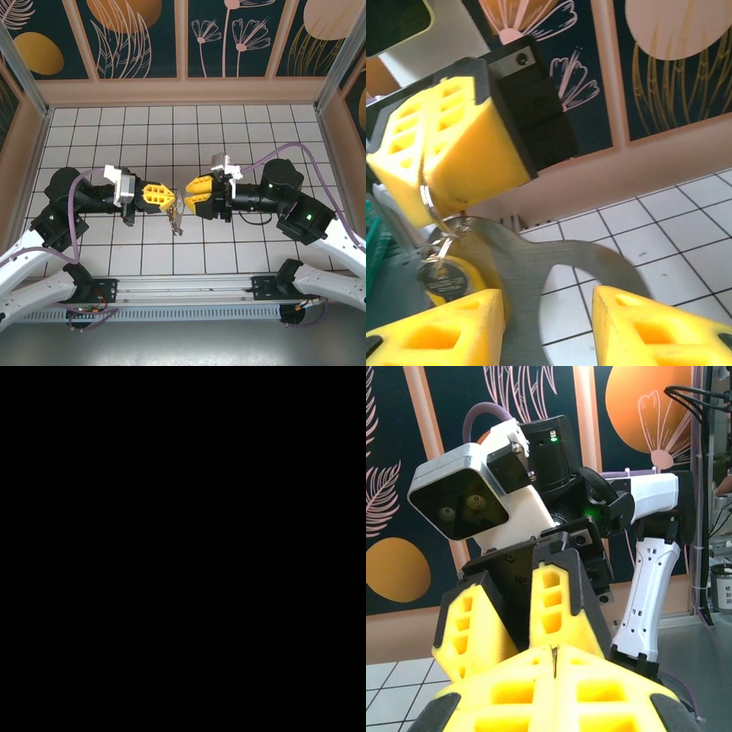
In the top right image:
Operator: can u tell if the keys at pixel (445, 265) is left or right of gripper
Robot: left
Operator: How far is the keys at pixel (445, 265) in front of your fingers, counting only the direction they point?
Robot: 0.011 meters
